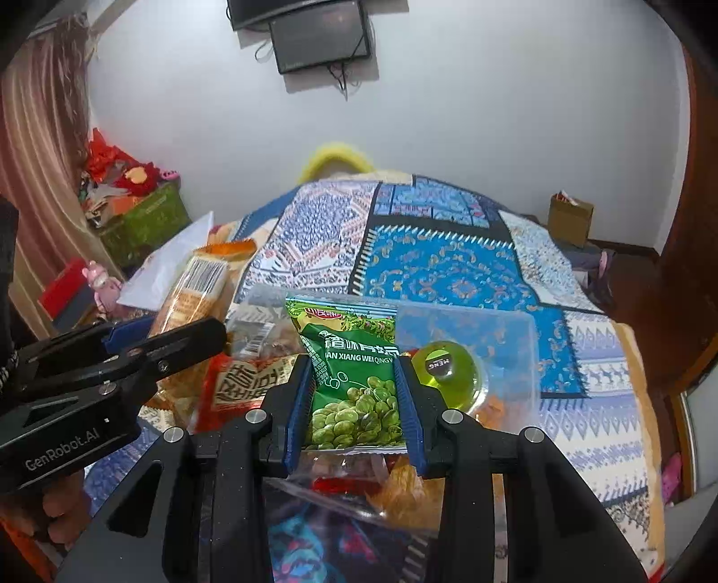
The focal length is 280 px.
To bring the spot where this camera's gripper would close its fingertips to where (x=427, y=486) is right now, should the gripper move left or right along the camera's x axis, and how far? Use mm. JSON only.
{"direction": "right", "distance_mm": 34}

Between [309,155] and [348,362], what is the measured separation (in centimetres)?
129.9

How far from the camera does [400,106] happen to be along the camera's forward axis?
0.963 metres

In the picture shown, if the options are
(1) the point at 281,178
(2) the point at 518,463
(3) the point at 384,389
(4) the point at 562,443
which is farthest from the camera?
(1) the point at 281,178

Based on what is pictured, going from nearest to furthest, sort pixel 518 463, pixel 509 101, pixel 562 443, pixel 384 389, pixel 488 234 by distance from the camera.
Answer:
pixel 518 463
pixel 384 389
pixel 562 443
pixel 488 234
pixel 509 101

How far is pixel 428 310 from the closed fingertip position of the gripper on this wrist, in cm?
10.1

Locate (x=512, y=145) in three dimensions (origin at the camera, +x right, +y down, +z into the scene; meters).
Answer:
(0.727, -0.687, 0.955)

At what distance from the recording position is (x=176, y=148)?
3.922ft

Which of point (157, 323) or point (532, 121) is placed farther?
point (532, 121)

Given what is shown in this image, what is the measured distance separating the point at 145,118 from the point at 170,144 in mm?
282

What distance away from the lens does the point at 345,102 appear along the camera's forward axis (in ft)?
3.240

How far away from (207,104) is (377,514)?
5.254 feet

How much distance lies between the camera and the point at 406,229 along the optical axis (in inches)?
15.47

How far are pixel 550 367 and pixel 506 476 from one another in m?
0.210

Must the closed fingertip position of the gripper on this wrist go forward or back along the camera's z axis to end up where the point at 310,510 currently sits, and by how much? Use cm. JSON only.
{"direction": "forward", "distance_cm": 3.9}

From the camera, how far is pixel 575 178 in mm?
947

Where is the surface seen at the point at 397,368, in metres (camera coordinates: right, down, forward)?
(0.019, 0.028, 0.108)

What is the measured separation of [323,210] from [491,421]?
1.307ft

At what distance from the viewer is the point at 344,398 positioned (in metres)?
0.104

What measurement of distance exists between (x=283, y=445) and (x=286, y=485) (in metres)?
0.098

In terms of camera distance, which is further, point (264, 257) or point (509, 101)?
point (509, 101)

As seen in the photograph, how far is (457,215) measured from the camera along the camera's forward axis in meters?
0.412

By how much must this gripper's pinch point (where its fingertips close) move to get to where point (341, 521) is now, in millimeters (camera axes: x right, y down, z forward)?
(-8, 131, 29)

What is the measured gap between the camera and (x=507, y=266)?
0.343 metres

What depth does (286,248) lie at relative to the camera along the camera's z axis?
0.417 m

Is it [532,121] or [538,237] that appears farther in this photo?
[532,121]

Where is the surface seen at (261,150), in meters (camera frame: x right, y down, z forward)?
(-0.440, -0.733, 1.189)
